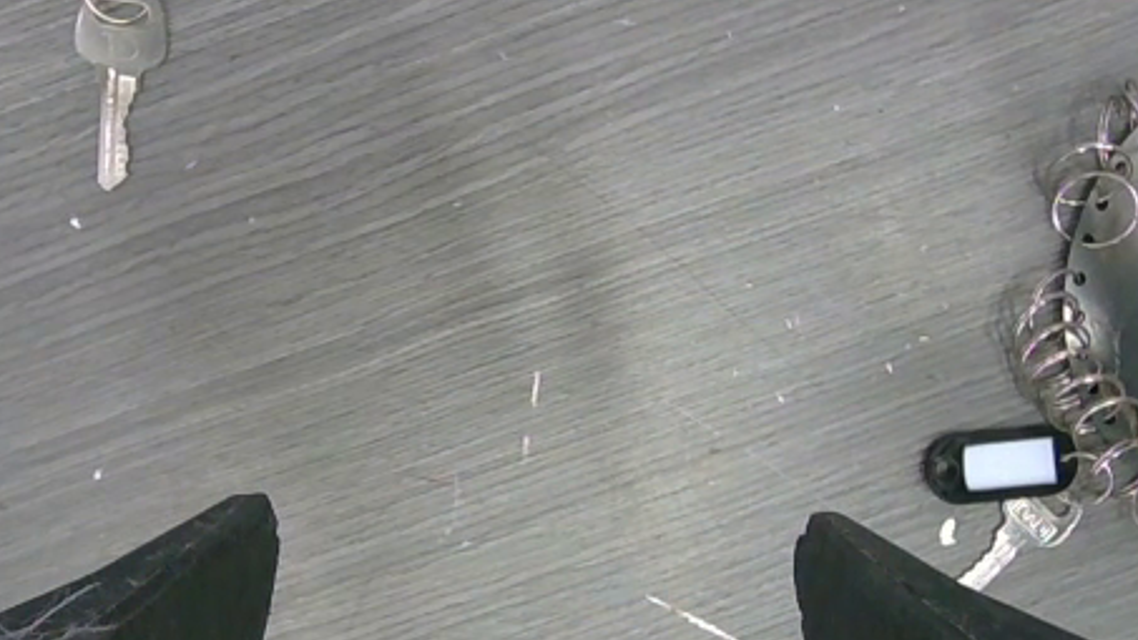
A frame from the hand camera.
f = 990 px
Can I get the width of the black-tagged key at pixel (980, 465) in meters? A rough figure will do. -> Probably around 0.02 m.
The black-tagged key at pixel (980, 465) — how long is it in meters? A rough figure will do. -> Roughly 0.05 m.
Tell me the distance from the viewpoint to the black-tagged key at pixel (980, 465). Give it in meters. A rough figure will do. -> 0.30 m or so.
